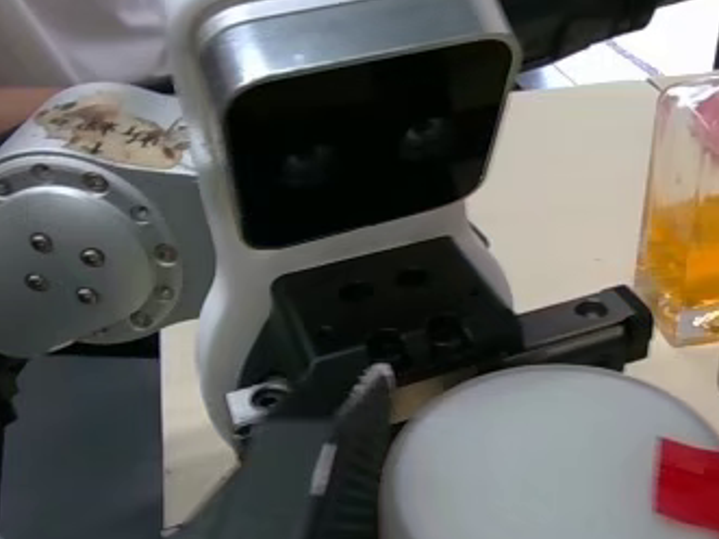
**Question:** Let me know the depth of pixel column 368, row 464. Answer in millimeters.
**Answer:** 88 mm

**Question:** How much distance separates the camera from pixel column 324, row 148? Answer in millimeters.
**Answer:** 114 mm

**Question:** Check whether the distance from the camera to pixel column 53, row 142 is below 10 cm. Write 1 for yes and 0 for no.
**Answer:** 0

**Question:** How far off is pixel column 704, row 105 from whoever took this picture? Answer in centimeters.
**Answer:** 36.7 cm

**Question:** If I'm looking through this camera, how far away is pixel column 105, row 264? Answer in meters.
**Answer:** 0.212 m

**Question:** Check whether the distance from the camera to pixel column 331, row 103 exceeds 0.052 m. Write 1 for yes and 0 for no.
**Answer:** 1

